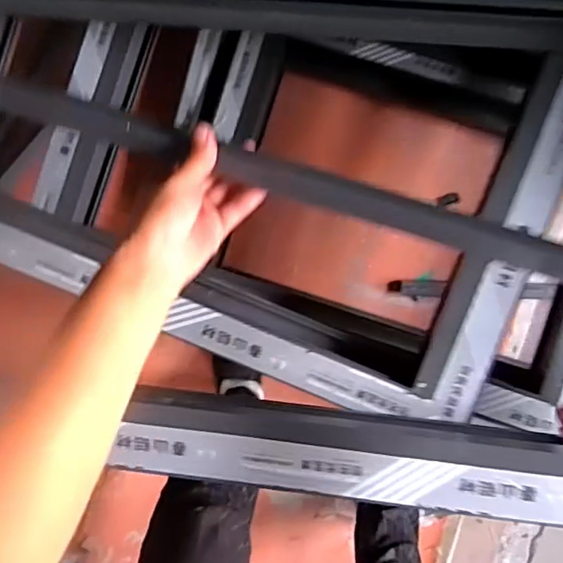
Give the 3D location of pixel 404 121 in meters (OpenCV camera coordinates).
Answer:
(0.219, -0.280, 0.964)

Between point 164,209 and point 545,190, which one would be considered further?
point 545,190

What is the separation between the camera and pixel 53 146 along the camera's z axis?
2.727 ft

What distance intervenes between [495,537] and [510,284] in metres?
0.702

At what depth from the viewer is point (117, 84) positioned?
2.816ft

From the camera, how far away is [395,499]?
538 mm

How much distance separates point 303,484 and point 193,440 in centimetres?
11.9

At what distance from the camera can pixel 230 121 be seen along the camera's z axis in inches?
35.01

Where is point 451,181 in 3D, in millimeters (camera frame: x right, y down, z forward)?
(303, -177, 969)

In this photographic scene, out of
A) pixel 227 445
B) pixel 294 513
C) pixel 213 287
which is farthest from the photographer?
pixel 294 513

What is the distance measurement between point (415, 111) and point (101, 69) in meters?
0.504

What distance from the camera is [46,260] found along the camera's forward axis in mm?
688

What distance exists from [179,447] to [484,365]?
13.13 inches

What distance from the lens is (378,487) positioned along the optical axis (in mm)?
543

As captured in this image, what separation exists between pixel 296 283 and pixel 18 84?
521mm

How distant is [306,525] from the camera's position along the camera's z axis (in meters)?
1.146

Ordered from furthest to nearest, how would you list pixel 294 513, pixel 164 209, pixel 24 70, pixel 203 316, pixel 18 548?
pixel 294 513 > pixel 24 70 > pixel 203 316 > pixel 164 209 > pixel 18 548

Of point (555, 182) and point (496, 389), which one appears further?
point (496, 389)

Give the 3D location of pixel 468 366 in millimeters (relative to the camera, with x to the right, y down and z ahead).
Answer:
(209, 94, 607)

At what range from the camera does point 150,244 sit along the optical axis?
423 mm

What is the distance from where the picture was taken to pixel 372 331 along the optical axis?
787 millimetres

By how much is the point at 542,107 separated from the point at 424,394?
13.38 inches

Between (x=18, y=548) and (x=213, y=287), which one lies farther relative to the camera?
(x=213, y=287)
